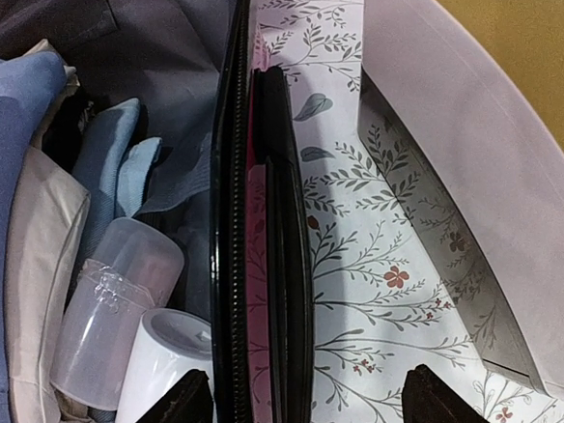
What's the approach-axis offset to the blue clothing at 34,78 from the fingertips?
About 4 inches
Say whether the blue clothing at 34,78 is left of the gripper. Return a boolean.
True
